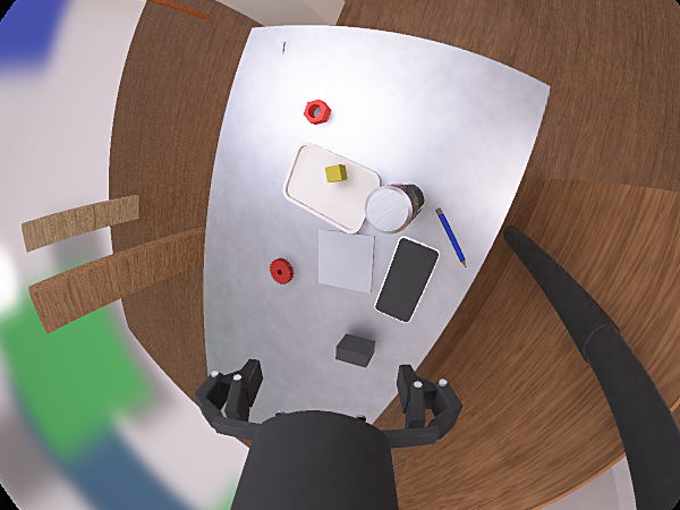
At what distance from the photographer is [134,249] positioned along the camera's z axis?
4.159 ft

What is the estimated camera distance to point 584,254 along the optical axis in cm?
49.7

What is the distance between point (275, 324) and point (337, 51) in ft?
1.911

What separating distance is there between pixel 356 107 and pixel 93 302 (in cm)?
171.4

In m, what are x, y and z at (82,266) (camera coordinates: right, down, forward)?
(-1.460, 0.071, 0.944)

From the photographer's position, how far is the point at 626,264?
0.309 m

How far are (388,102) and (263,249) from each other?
1.226ft

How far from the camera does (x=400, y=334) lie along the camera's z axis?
0.455 metres

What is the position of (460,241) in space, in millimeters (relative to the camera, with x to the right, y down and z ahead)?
(185, -20, 366)

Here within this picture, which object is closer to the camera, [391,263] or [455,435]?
[391,263]

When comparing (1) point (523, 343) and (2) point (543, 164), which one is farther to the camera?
(2) point (543, 164)

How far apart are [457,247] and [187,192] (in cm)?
228.6

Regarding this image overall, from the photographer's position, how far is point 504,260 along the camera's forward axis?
1.137m

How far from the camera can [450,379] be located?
1.162 meters

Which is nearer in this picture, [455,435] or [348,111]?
[348,111]

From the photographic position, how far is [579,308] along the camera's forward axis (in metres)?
0.347

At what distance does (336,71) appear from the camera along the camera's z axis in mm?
362
